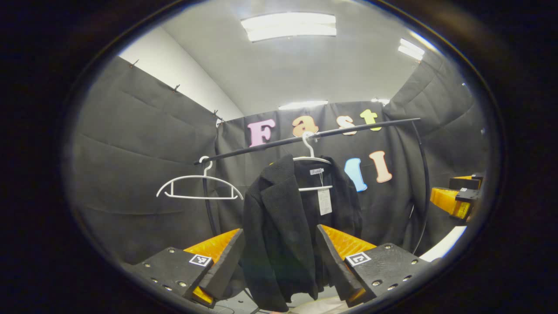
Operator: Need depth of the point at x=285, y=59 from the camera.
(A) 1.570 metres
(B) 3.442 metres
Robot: A
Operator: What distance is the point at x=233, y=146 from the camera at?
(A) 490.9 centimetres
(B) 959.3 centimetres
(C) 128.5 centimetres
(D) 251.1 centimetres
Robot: C
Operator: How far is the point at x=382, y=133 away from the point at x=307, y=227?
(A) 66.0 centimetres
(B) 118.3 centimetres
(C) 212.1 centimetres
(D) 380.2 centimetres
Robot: B
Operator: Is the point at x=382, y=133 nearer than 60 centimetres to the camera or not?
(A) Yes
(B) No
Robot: B
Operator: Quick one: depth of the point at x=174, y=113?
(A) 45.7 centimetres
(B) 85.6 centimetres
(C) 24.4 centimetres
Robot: B
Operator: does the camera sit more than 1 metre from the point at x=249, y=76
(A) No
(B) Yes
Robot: B
